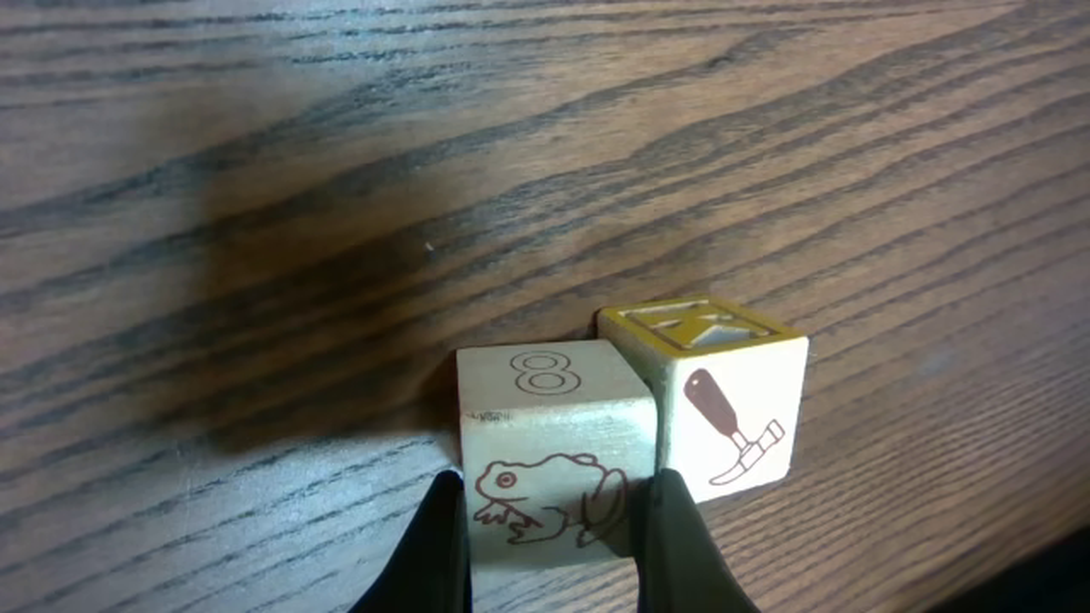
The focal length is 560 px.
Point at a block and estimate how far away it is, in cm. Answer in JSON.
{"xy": [554, 397], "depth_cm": 8.8}
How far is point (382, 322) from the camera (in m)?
0.10
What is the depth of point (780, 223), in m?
0.13
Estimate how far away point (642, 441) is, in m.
0.09
